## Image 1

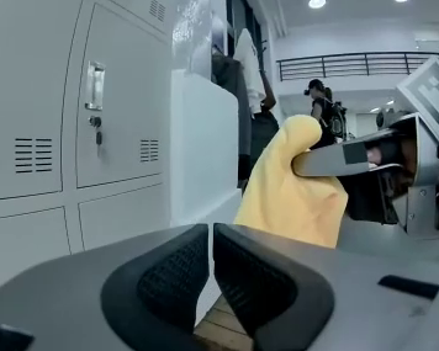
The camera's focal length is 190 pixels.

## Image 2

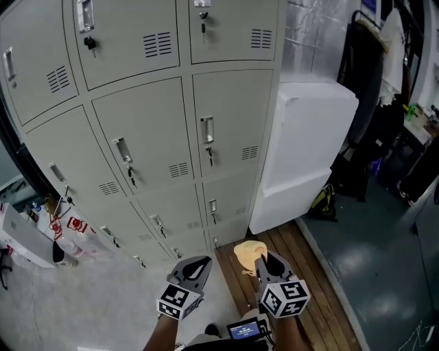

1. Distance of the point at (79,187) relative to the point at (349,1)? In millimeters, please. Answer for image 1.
roughly 6907 mm
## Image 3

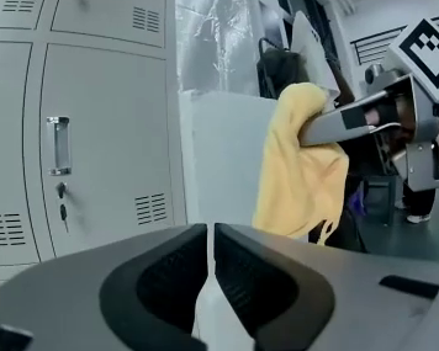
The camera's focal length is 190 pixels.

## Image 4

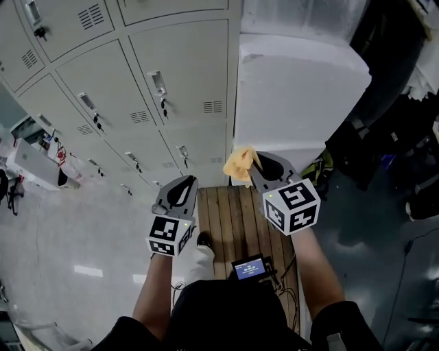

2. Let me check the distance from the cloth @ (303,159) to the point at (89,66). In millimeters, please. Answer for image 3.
Looks like 401 mm.
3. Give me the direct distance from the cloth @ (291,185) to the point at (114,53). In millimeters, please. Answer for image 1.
About 461 mm, straight-line.
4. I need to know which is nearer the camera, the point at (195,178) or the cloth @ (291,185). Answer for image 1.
The cloth @ (291,185) is nearer.
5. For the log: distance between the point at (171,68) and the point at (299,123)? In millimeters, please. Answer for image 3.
Best guess: 352 mm.
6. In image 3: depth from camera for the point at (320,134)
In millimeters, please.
I'd estimate 175 mm.
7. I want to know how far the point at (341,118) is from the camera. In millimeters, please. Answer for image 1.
Its depth is about 1701 mm.
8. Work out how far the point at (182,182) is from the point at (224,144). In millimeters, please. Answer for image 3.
137 mm
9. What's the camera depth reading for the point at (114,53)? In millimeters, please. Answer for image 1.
Roughly 339 mm from the viewpoint.
